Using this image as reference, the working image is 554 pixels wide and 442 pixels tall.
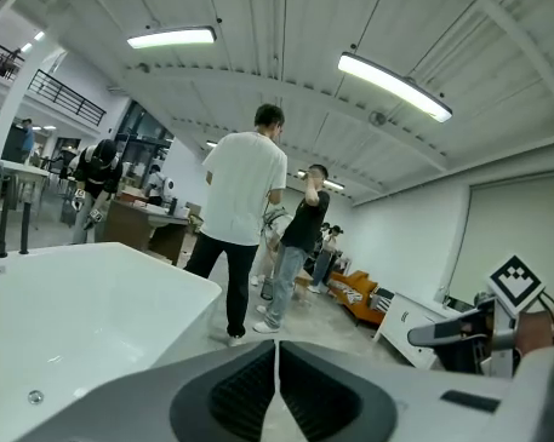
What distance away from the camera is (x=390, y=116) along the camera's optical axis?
2148 mm

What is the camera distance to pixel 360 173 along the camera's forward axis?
4182 millimetres

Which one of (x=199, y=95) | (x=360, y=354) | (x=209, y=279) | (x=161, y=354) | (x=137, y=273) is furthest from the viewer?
(x=199, y=95)

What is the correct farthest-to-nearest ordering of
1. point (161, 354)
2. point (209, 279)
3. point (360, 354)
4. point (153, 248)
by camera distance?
1. point (209, 279)
2. point (153, 248)
3. point (360, 354)
4. point (161, 354)

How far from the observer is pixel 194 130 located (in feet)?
14.114

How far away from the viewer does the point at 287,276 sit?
1.630 meters

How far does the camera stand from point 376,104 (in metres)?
2.075

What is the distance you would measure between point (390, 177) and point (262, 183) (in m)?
3.683

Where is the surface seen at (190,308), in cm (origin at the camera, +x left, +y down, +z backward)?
(30.9, 30.3, -56.4)

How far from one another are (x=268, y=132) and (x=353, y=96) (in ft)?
5.658

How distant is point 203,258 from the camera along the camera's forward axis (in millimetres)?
1134

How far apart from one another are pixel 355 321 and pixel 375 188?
309.9 cm

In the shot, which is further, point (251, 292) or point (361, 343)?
point (251, 292)

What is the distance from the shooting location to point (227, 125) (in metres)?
4.071

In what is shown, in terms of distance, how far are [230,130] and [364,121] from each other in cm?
314.0

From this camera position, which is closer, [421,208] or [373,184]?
[421,208]

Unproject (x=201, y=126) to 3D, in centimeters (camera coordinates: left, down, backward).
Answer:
(185.8, -243.1, -429.5)

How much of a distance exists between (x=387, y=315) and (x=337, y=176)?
3.277m

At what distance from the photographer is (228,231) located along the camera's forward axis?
43.61 inches

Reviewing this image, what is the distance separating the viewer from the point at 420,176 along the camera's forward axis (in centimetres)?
289.2

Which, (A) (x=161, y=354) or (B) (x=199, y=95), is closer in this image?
(A) (x=161, y=354)

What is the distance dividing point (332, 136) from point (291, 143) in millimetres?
1099

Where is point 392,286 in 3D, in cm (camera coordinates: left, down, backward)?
(-209.4, 112.2, -284.6)
